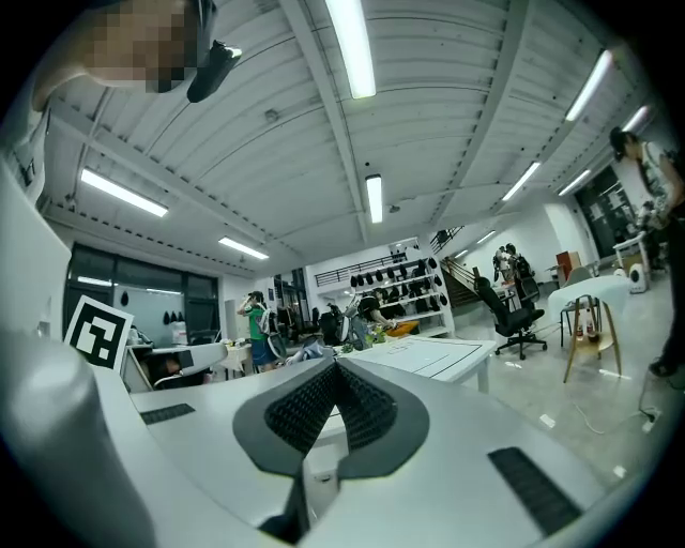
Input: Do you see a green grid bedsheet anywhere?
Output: No
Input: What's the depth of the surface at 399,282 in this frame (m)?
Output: 3.19
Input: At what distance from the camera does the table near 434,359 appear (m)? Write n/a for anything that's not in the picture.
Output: 0.52
